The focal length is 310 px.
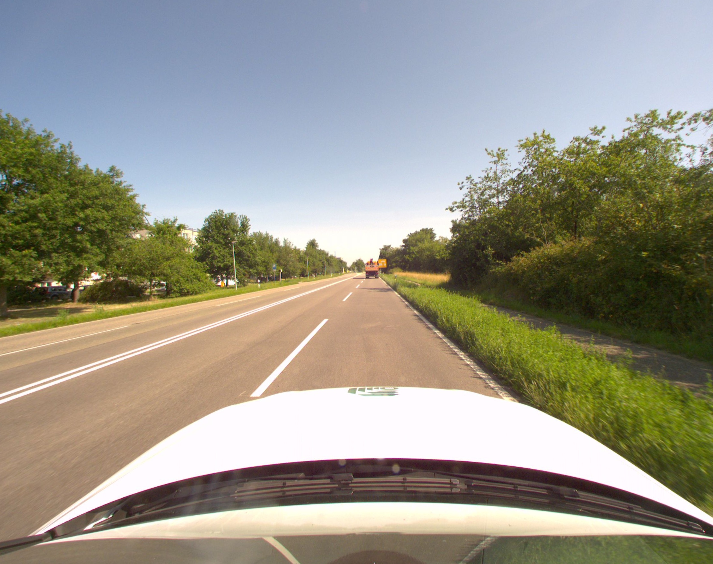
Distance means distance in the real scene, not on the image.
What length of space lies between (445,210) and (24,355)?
75.8 feet

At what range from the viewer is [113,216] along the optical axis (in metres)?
18.4

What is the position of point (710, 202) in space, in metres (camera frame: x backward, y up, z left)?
(-7.91, 2.10, -9.55)

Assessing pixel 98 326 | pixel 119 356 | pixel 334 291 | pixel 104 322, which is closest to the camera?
pixel 119 356

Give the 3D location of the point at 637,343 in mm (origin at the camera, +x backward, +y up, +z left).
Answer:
(-6232, -1247, -5804)

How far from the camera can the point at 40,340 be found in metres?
8.67

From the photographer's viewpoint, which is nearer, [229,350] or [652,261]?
[229,350]

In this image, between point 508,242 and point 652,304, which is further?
point 508,242

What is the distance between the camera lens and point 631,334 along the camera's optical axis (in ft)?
21.4

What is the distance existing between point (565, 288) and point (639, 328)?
3431mm

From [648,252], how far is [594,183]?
32.4 feet

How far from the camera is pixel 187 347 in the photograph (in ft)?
21.9

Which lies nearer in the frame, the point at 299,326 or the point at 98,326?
the point at 299,326

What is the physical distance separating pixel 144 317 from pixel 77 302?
23485 millimetres

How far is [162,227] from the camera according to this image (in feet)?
112

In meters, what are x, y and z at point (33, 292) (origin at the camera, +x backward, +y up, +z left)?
(-31.86, -0.98, 31.43)

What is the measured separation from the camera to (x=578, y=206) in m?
14.6

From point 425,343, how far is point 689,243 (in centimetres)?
638

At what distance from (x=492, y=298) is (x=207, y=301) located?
16984 millimetres

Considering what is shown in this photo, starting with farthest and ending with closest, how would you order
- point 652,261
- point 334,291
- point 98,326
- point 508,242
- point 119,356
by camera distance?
point 334,291
point 508,242
point 98,326
point 652,261
point 119,356

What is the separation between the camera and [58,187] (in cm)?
1721

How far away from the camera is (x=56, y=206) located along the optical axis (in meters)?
16.2

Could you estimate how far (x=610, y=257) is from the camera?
7702 millimetres
